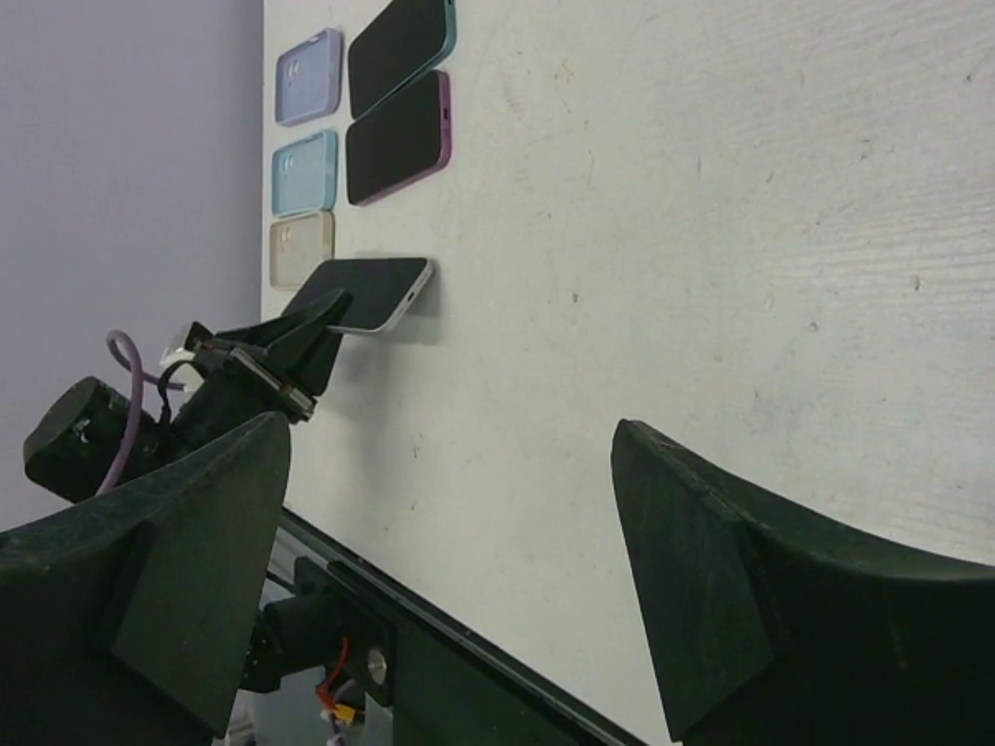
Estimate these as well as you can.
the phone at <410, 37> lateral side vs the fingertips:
Left
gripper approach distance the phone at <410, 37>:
40 centimetres
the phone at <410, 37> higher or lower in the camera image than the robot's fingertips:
Higher
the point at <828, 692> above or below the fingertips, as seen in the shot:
Below
